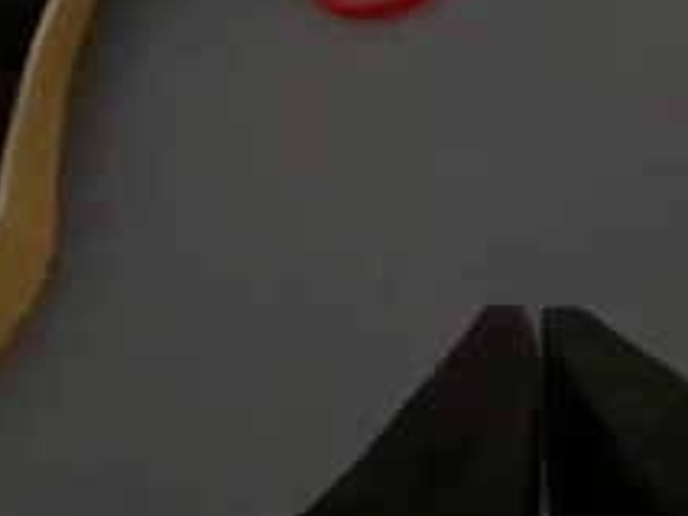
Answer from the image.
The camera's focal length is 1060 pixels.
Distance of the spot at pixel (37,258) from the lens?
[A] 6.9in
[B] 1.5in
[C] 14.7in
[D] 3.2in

A

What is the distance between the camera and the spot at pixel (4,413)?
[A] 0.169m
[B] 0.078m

A

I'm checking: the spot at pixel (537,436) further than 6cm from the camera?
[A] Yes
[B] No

A

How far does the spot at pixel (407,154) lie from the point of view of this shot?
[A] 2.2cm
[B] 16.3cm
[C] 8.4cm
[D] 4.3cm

B

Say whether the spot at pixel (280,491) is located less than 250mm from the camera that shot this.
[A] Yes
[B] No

A

